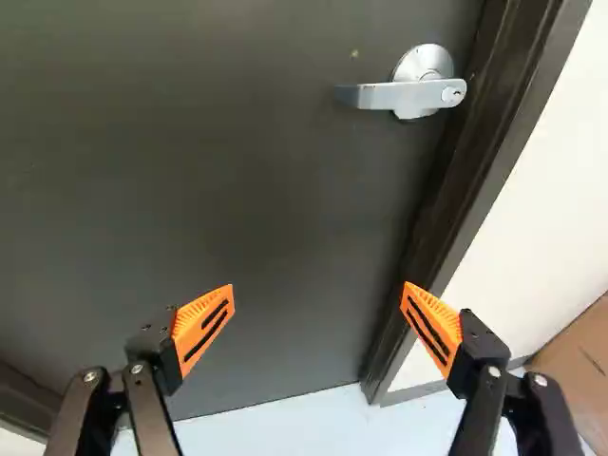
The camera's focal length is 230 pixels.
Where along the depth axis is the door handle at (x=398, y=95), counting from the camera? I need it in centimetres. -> approximately 23.6 cm
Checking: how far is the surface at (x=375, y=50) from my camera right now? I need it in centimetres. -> approximately 26.5 cm
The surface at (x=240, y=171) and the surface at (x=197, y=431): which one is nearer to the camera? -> the surface at (x=240, y=171)
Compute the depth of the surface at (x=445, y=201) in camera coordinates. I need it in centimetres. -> approximately 36.6 cm
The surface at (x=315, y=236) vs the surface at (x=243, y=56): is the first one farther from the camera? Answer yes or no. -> yes
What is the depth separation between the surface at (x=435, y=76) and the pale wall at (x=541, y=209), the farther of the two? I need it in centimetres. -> approximately 12.6 cm
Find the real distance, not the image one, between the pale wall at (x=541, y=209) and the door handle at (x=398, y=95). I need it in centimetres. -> approximately 37.3 cm
